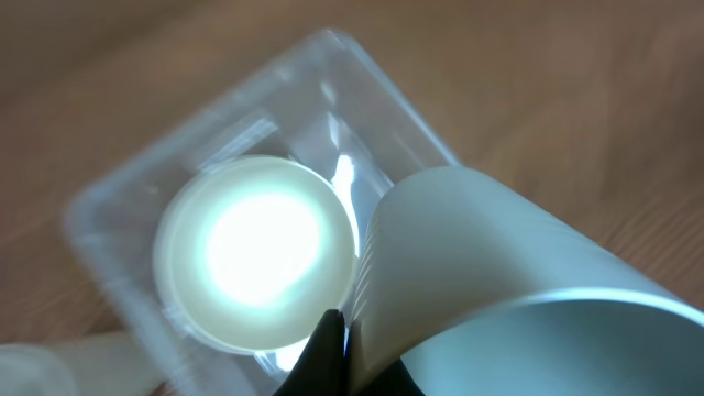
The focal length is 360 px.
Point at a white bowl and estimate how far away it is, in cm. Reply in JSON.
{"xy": [255, 259], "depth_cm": 37.5}
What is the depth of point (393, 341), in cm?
6.7
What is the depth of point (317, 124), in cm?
44.0
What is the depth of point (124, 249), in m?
0.292
